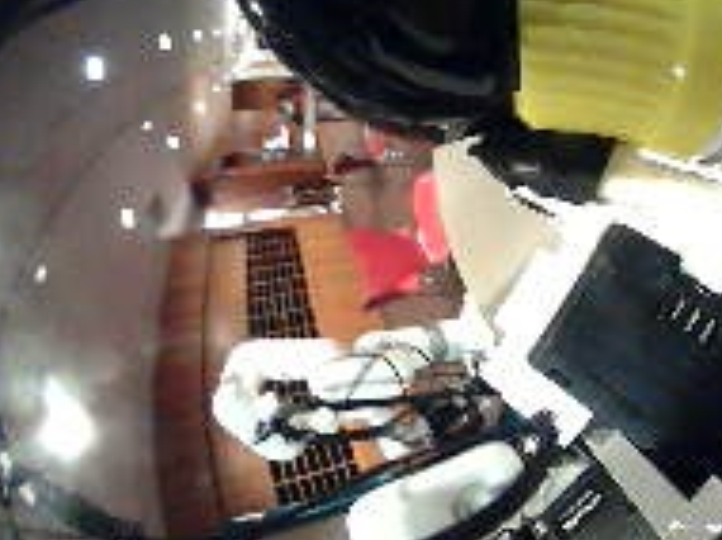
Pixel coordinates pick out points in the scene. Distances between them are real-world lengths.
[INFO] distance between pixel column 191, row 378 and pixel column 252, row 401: 318.7 cm
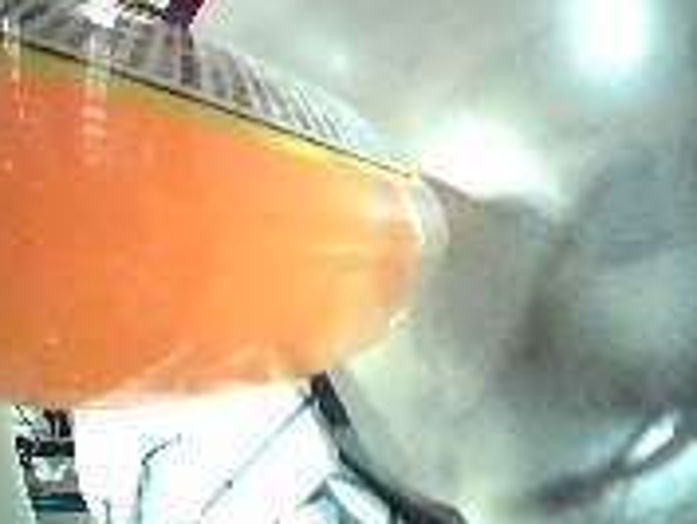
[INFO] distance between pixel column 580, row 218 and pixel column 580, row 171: 1.5 cm
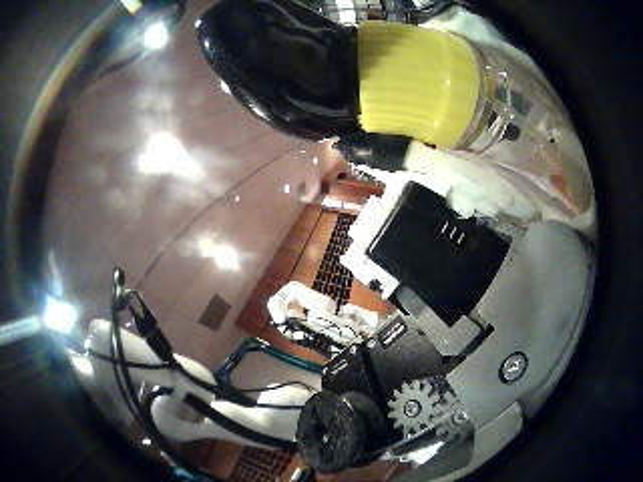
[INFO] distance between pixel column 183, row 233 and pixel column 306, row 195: 393.0 cm
